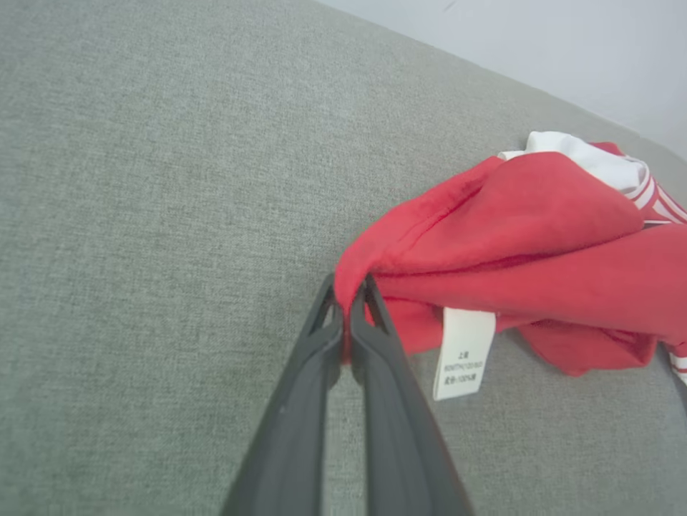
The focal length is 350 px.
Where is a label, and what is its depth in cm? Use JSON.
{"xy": [463, 350], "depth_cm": 13.3}
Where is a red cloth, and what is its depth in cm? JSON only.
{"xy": [564, 243], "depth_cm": 15.7}
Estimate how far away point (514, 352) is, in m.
0.193
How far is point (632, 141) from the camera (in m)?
0.446
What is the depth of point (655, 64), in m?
0.567
